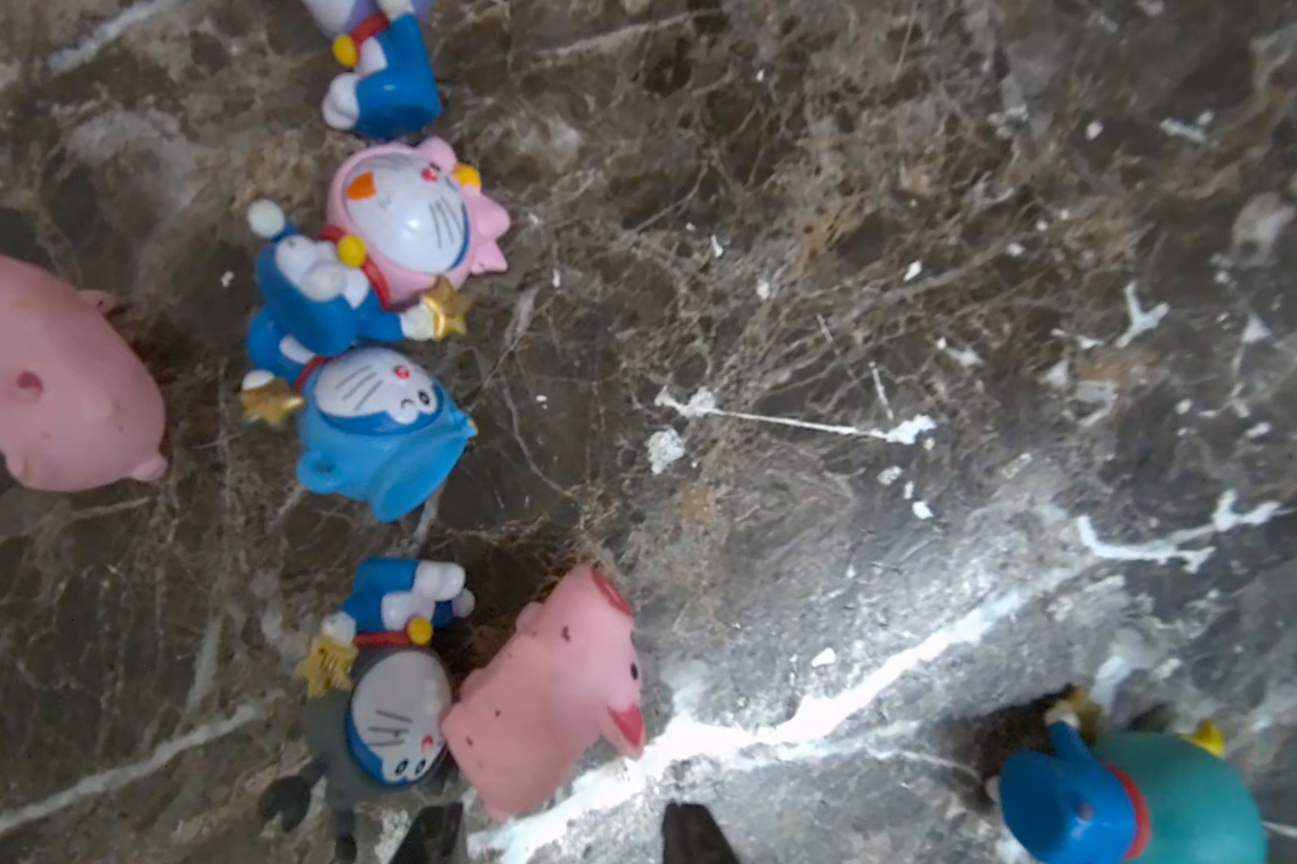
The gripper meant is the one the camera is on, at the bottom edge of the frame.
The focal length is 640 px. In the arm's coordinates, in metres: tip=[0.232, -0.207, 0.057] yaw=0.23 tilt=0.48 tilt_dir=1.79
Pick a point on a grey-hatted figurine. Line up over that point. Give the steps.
Grey-hatted figurine: at (391, 714)
Going straight down, the gripper lands at: (561, 770)
Offset right in the image ~ -0.032 m
Offset up in the image ~ 0.009 m
Image right, in the arm's axes = (cos(yaw), sin(yaw)) = (cos(0.23), sin(0.23)) = (0.974, 0.228)
Image up, in the arm's axes = (-sin(yaw), cos(yaw)) = (-0.228, 0.974)
Move = offset right * image right + offset up * image up = -0.032 * (0.974, 0.228) + 0.009 * (-0.228, 0.974) = (-0.033, 0.001) m
New position = tip + move = (0.232, -0.207) + (-0.033, 0.001) = (0.199, -0.206) m
Length of the move = sqrt((-0.033)**2 + 0.001**2) = 0.033 m
Already lined up (within 0.02 m)? 0.033 >= 0.02, so no
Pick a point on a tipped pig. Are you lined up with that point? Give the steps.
Tipped pig: at (556, 683)
Going straight down, the gripper lands at: (561, 770)
Offset right in the image ~ -0.001 m
Offset up in the image ~ 0.016 m
Image right, in the arm's axes = (cos(yaw), sin(yaw)) = (cos(0.23), sin(0.23)) = (0.974, 0.228)
Image up, in the arm's axes = (-sin(yaw), cos(yaw)) = (-0.228, 0.974)
Move = offset right * image right + offset up * image up = -0.001 * (0.974, 0.228) + 0.016 * (-0.228, 0.974) = (-0.005, 0.015) m
New position = tip + move = (0.232, -0.207) + (-0.005, 0.015) = (0.227, -0.192) m
Length of the move = sqrt((-0.005)**2 + 0.015**2) = 0.016 m
Lined up (within 0.02 m)? 0.016 < 0.02, so yes
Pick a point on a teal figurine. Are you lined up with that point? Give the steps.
Teal figurine: at (1134, 817)
Going straight down, the gripper lands at: (561, 770)
Offset right in the image ~ 0.112 m
Offset up in the image ~ -0.013 m
Image right, in the arm's axes = (cos(yaw), sin(yaw)) = (cos(0.23), sin(0.23)) = (0.974, 0.228)
Image up, in the arm's axes = (-sin(yaw), cos(yaw)) = (-0.228, 0.974)
Move = offset right * image right + offset up * image up = 0.112 * (0.974, 0.228) + (-0.013) * (-0.228, 0.974) = (0.112, 0.013) m
New position = tip + move = (0.232, -0.207) + (0.112, 0.013) = (0.344, -0.194) m
Length of the move = sqrt(0.112**2 + 0.013**2) = 0.113 m
Lined up (within 0.02 m)? 0.113 >= 0.02, so no
